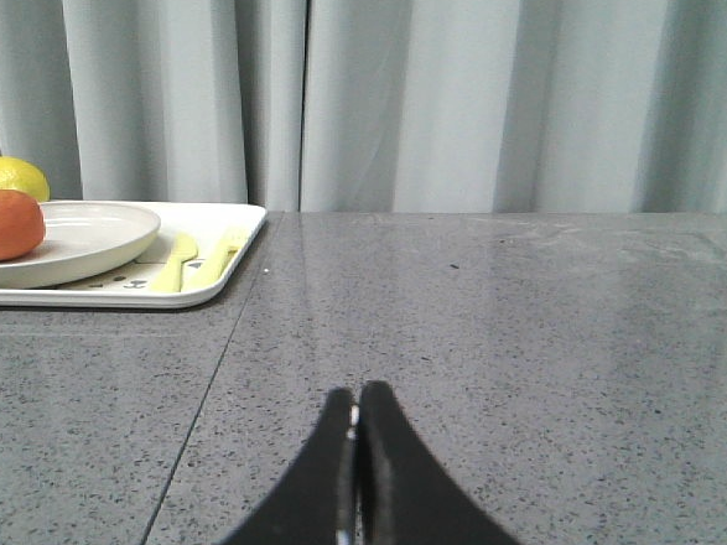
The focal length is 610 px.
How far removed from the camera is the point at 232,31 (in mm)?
658

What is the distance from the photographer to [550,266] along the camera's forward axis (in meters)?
0.55

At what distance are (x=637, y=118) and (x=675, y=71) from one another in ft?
0.22

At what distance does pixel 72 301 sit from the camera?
1.412 ft

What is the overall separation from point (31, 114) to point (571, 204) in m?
0.65

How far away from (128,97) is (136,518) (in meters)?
0.57

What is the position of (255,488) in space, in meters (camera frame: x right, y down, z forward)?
(-0.046, 0.092, 0.263)

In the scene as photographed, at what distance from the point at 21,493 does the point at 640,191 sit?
701 mm

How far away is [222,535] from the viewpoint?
0.24 meters

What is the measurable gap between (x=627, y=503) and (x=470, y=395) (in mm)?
98

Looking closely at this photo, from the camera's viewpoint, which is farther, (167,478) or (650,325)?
(650,325)

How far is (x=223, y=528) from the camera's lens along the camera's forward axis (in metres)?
0.24

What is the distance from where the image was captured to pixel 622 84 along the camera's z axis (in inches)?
27.02

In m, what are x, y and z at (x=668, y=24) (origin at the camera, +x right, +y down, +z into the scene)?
(0.327, -0.267, 0.662)

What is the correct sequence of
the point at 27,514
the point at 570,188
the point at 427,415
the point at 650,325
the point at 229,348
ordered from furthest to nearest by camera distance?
the point at 570,188
the point at 650,325
the point at 229,348
the point at 427,415
the point at 27,514

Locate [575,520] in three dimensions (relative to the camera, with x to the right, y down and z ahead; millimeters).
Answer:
(85, 100, 250)

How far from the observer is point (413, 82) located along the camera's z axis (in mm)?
683

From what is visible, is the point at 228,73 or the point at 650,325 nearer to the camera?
the point at 650,325

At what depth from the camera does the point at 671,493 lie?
26.6 centimetres

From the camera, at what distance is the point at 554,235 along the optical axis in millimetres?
638

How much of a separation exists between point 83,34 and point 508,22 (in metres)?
0.45

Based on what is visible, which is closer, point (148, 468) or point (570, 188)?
point (148, 468)

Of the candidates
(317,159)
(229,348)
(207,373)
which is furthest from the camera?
(317,159)
